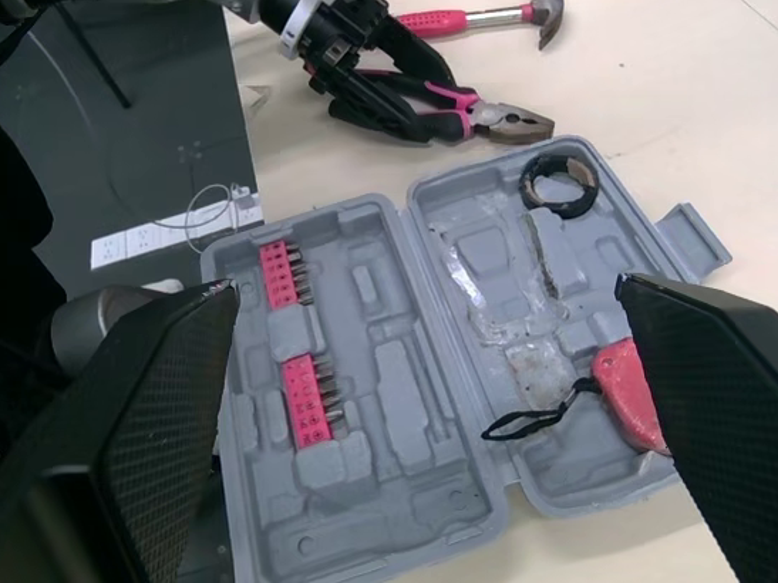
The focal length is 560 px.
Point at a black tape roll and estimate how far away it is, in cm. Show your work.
Location: (546, 164)
Opposite edges: (522, 175), (596, 195)
Size in pixels = √((596 - 522)² + (195 - 175)²) = 77 px
Actual size ≈ 4.4 cm
Depth = focal length × actual size / size in pixels = 560 × 4.4 / 77 = 32.0 cm
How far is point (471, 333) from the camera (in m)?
0.291
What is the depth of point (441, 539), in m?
0.232
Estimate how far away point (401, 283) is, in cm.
31.2
